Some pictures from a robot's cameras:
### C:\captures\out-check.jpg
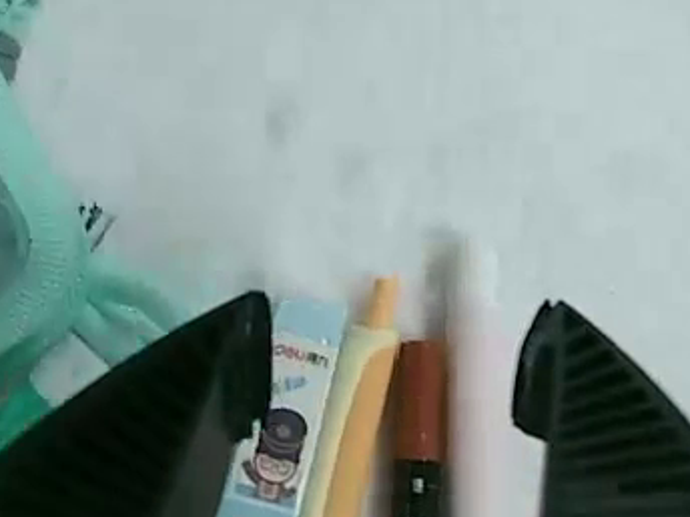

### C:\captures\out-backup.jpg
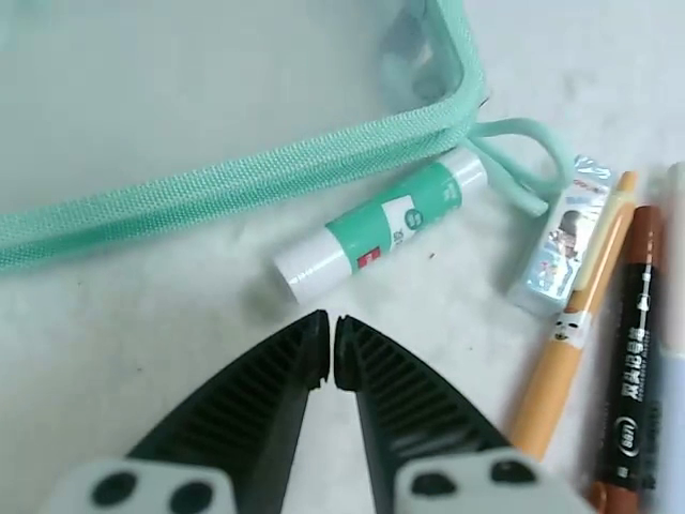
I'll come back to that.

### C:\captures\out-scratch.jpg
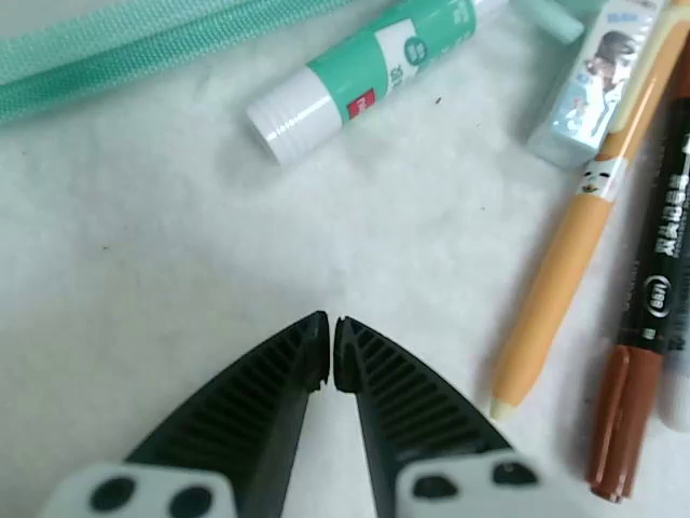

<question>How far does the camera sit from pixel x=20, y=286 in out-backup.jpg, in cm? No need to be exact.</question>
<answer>16</answer>
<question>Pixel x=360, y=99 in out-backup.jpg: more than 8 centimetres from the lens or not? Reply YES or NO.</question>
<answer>YES.</answer>
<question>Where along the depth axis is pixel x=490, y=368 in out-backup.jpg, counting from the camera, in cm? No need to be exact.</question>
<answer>17</answer>
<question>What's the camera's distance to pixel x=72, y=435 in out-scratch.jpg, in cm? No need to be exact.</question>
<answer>15</answer>
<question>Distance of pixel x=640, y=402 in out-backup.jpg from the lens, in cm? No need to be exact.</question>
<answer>16</answer>
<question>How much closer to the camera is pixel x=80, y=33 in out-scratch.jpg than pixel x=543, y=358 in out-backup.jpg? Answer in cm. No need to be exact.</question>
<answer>3</answer>
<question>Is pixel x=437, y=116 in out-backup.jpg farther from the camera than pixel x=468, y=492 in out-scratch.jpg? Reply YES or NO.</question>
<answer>YES.</answer>
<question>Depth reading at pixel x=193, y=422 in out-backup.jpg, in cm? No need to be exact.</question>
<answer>9</answer>
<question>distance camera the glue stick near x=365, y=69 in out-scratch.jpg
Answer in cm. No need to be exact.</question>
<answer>14</answer>
